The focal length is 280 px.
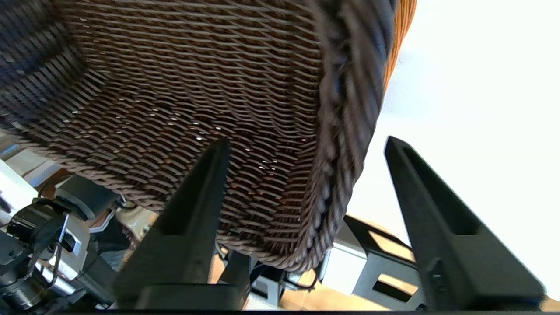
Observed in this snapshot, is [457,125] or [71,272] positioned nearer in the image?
[457,125]

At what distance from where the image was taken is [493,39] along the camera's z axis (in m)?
0.205

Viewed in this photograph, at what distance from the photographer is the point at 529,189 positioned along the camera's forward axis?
0.266 meters

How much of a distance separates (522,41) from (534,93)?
0.044 m

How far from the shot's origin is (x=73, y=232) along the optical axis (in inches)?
17.88

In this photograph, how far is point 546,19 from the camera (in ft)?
0.624

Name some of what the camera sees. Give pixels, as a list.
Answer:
- orange basket (400, 35)

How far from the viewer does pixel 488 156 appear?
0.261 m

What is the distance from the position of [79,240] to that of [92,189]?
8.5 centimetres

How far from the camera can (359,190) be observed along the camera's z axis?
346mm

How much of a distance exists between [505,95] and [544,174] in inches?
3.57

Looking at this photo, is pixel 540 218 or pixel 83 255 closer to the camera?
pixel 540 218

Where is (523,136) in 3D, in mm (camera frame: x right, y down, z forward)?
(207, -19, 240)

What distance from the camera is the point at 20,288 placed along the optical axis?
0.413m

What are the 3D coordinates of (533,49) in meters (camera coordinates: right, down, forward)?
(0.181, -0.079, 0.202)

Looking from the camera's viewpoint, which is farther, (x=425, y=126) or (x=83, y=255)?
(x=83, y=255)

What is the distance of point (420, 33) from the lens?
0.219 meters

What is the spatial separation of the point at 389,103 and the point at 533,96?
4.14 inches
